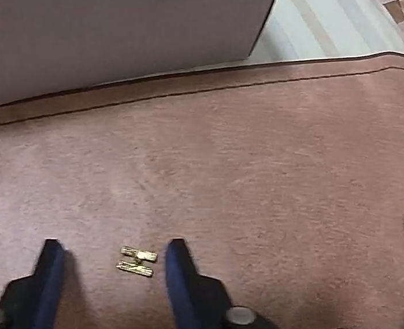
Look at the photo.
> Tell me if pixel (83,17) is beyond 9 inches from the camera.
No
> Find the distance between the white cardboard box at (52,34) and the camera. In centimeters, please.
11.3
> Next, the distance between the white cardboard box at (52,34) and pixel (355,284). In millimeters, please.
159
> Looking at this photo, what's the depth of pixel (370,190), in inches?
6.3
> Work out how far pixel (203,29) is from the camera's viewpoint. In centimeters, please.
14.2
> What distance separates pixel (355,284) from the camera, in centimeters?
14.0
